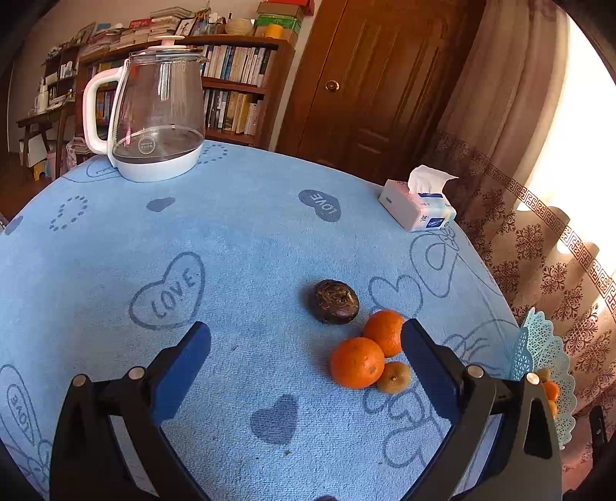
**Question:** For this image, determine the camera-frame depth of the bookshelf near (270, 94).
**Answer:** 93.8 centimetres

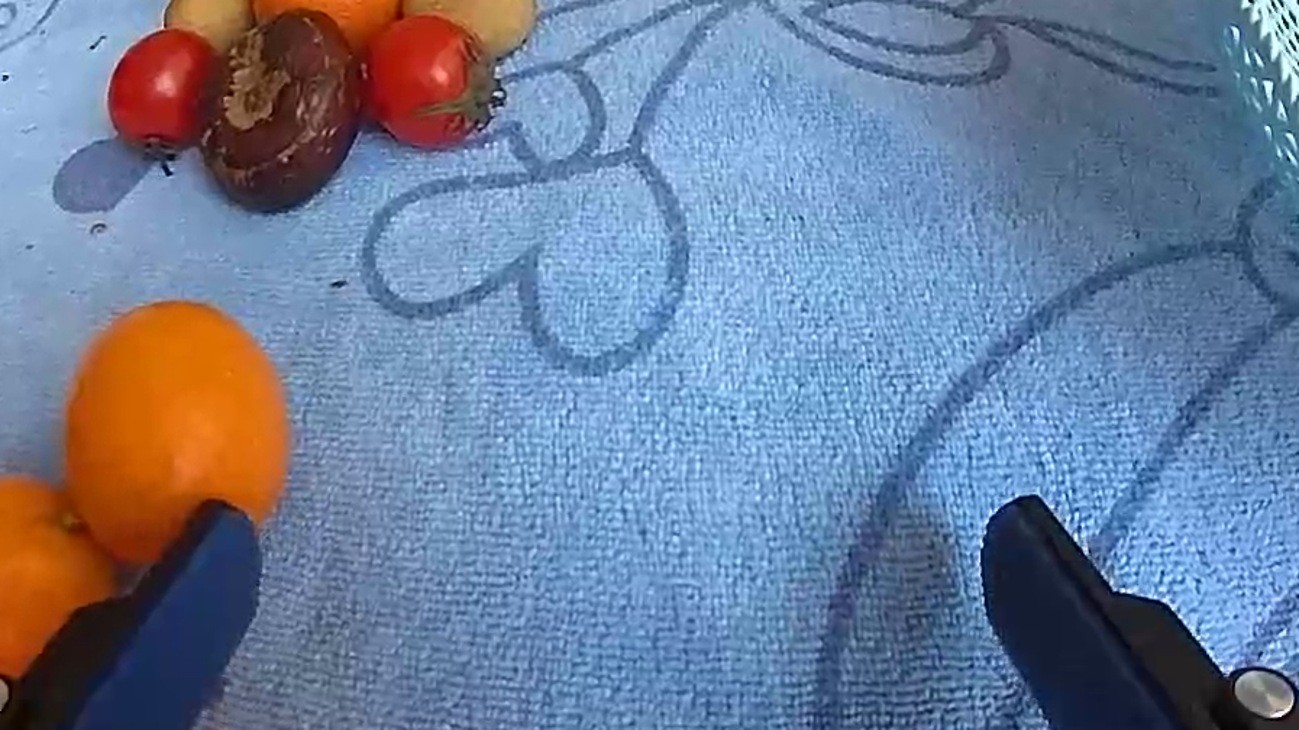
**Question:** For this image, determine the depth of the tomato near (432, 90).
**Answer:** 16.8 centimetres

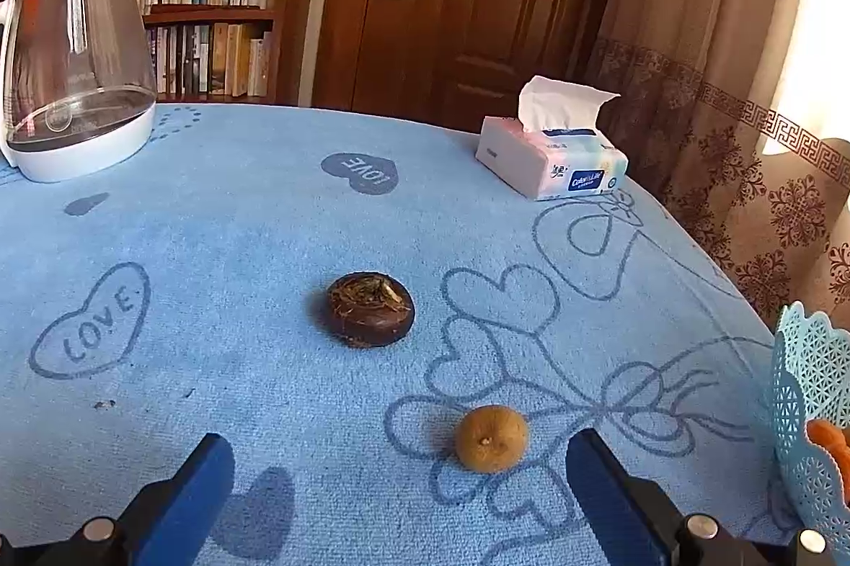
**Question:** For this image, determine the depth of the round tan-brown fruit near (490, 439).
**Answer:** 15.4 centimetres

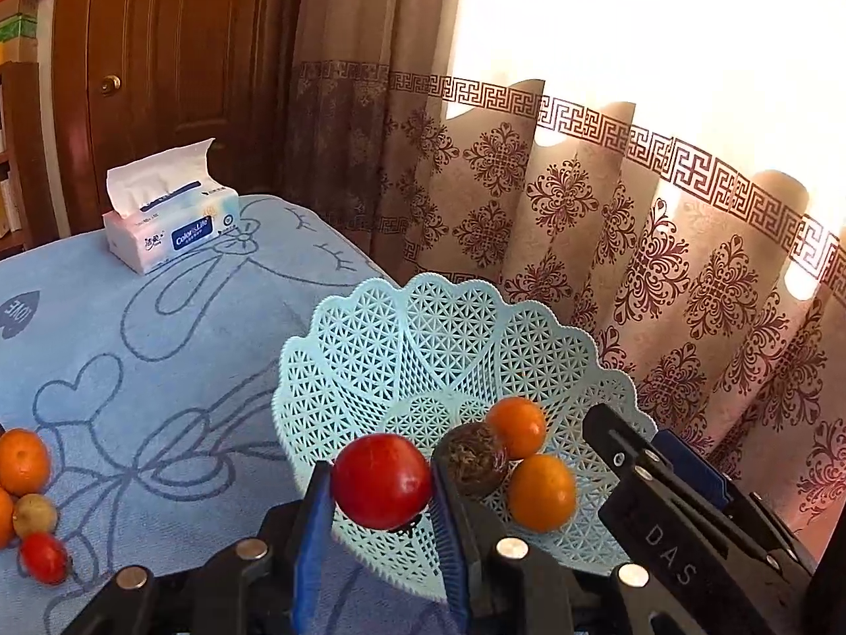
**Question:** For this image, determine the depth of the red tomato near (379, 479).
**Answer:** 10.6 centimetres

